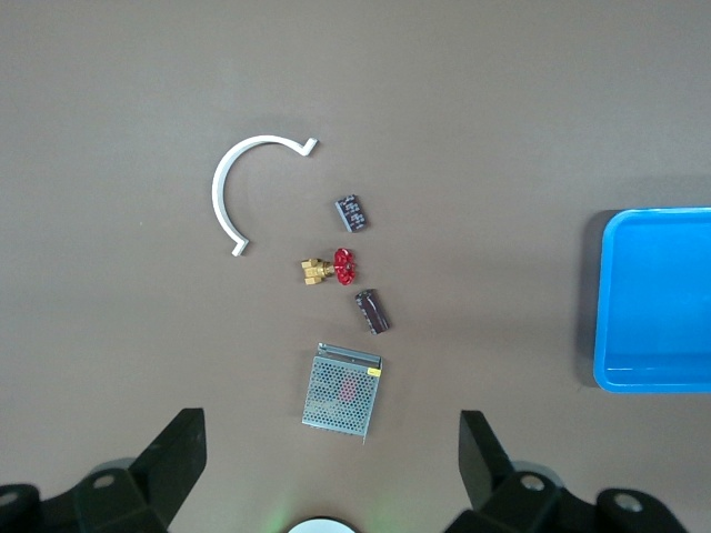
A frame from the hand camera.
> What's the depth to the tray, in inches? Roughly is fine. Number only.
24
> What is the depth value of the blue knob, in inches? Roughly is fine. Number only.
No blue knob in this image
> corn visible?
No
